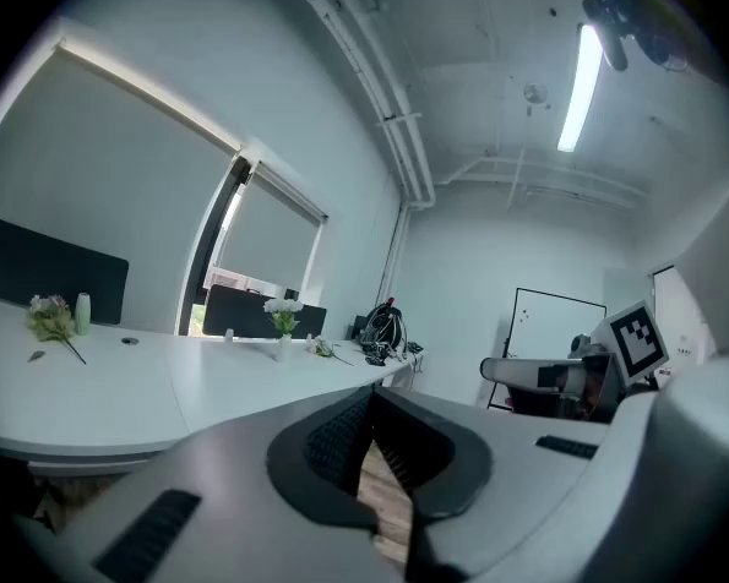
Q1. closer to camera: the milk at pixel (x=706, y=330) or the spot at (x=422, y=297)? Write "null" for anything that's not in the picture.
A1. null

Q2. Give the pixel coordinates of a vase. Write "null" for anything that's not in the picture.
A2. (x=282, y=342)

